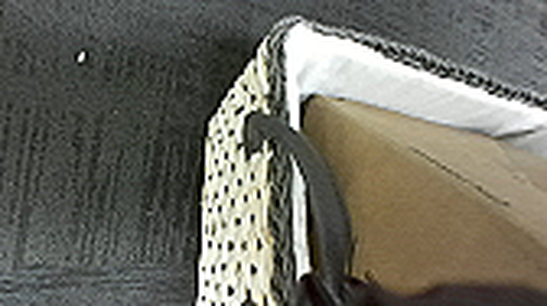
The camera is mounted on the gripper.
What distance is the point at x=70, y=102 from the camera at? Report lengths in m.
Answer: 0.302
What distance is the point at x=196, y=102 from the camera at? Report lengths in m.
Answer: 0.356
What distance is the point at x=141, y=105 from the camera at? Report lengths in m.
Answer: 0.330
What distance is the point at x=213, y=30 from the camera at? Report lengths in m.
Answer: 0.357
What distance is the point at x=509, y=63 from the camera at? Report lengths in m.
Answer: 0.625
